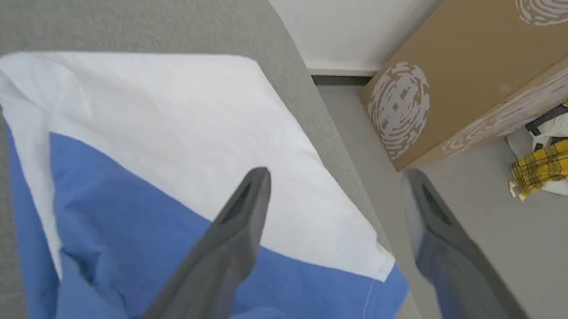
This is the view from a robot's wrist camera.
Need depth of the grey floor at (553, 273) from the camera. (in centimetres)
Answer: 88.9 centimetres
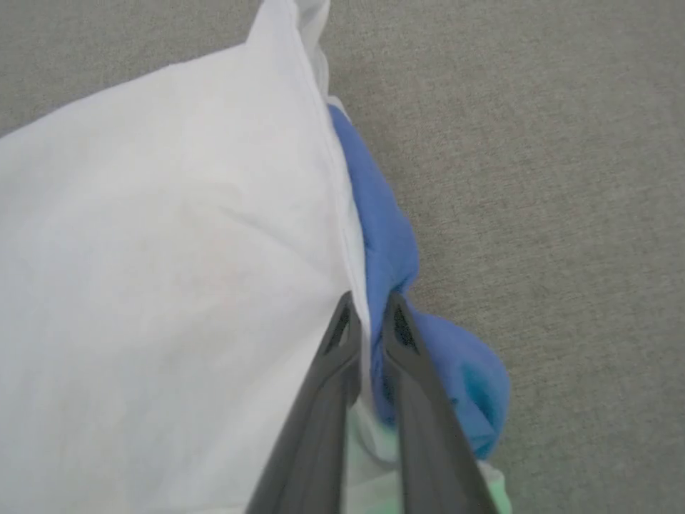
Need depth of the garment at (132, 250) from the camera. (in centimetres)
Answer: 15.0 centimetres
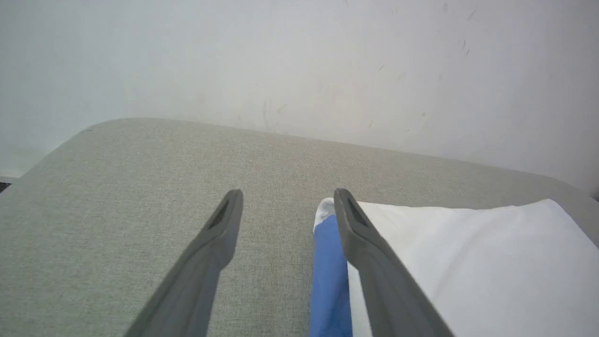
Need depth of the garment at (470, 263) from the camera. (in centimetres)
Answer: 23.2 centimetres
